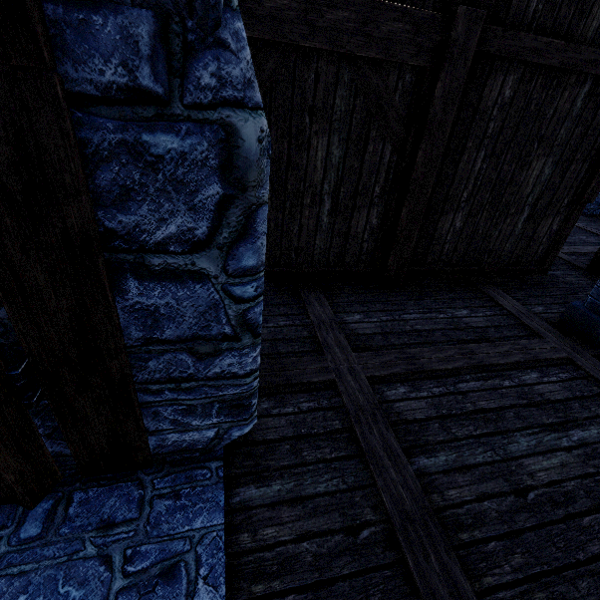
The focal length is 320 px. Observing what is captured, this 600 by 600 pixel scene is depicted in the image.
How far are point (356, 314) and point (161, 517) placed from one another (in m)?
2.90

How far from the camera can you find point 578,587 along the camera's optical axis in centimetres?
194

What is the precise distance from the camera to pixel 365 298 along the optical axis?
4502mm

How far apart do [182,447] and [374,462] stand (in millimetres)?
1398

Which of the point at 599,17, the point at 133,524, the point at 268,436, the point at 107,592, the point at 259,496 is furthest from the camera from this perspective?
the point at 599,17

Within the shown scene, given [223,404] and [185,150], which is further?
[223,404]

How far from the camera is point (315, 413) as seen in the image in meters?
2.80

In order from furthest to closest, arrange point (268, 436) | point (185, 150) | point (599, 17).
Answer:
point (599, 17), point (268, 436), point (185, 150)

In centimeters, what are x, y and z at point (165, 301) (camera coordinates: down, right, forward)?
(1, -65, 156)

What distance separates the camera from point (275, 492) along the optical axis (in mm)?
2221

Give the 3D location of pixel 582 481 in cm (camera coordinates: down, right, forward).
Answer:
(143, 223, 251)

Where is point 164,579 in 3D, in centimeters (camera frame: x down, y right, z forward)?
(150, -72, 176)

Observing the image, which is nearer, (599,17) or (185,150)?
(185,150)

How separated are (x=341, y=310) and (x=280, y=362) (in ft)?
4.28

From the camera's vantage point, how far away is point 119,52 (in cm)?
103

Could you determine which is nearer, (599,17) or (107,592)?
(107,592)

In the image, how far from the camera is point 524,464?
2.58m

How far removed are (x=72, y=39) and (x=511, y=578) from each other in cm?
333

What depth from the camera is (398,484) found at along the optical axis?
7.59 feet

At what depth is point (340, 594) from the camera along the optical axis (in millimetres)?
1810

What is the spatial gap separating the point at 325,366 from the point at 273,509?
1389 millimetres

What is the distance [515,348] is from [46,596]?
4.54 meters

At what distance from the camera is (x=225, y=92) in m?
1.15
